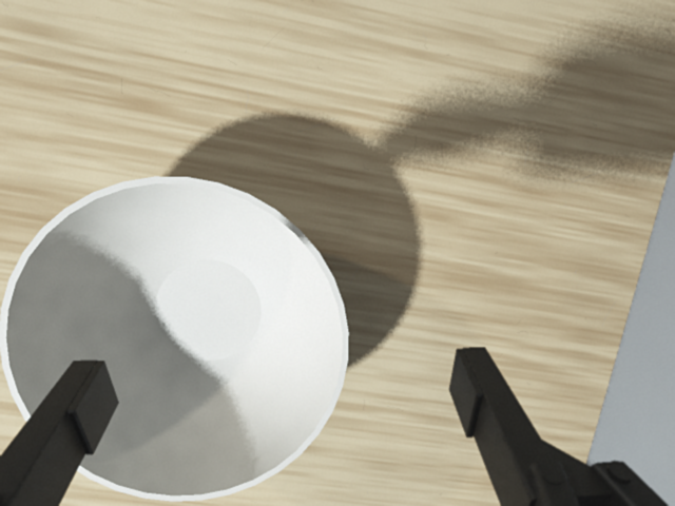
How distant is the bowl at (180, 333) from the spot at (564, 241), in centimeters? around 25.2 cm
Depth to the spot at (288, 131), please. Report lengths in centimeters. around 25.6 cm
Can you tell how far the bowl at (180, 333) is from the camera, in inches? around 10.5 in
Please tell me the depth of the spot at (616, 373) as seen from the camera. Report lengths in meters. around 0.594 m
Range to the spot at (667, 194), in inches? around 22.0 in
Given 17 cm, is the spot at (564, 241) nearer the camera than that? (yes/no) no
